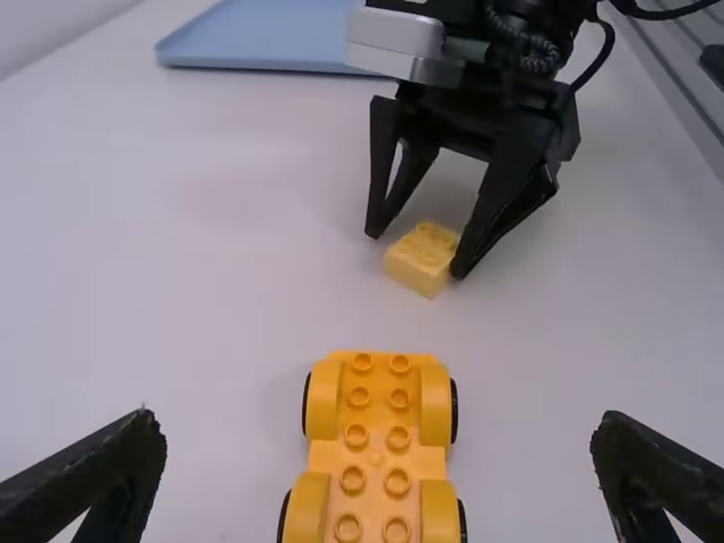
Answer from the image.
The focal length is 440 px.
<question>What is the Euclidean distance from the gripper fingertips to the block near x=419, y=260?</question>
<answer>The block near x=419, y=260 is located 0.155 m from the end effector's fingertips.</answer>
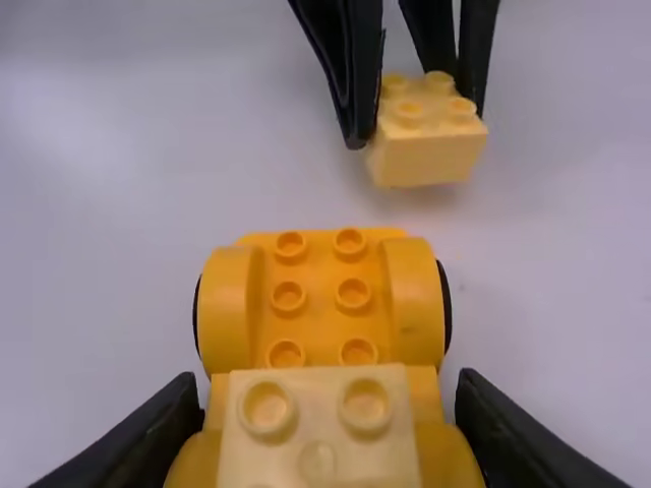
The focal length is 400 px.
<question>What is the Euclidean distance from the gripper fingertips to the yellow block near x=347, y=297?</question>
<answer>The yellow block near x=347, y=297 is located 0.024 m from the end effector's fingertips.</answer>
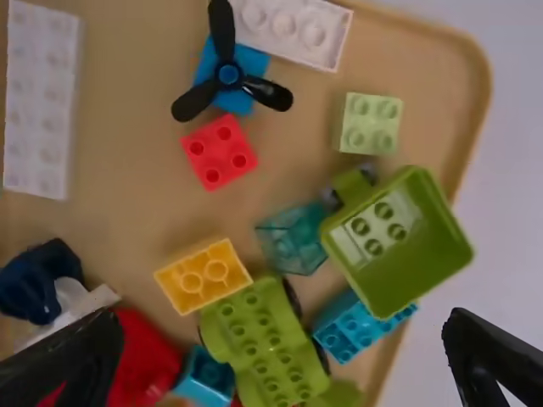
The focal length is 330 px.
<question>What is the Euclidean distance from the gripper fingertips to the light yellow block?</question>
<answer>The light yellow block is located 0.108 m from the end effector's fingertips.</answer>
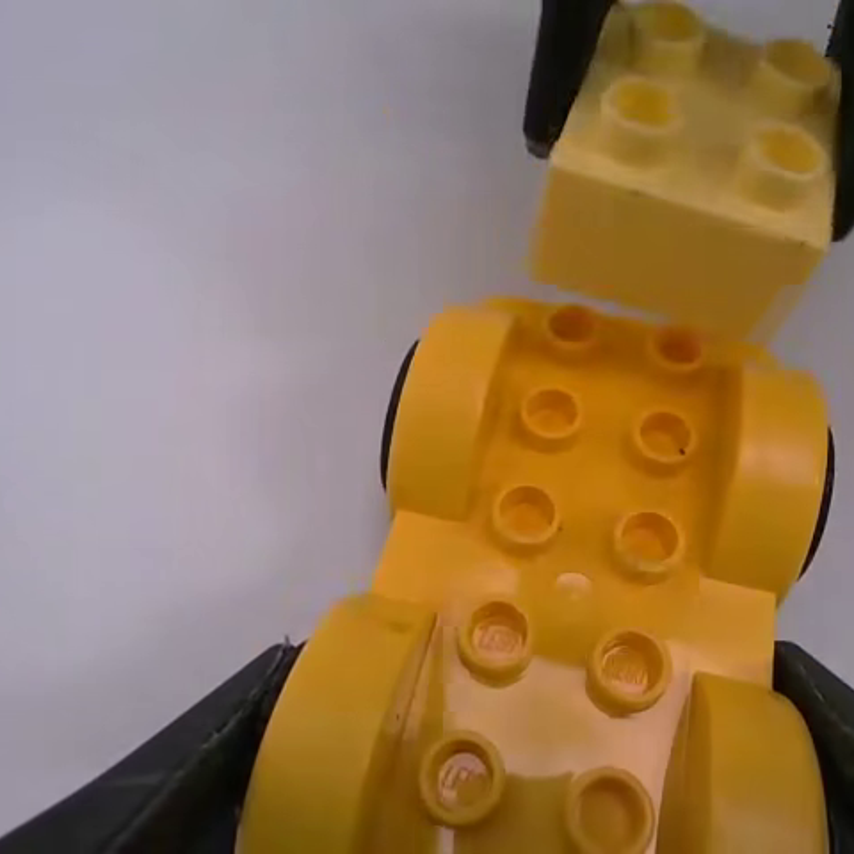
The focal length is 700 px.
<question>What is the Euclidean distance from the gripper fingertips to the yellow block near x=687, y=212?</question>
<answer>The yellow block near x=687, y=212 is located 0.064 m from the end effector's fingertips.</answer>
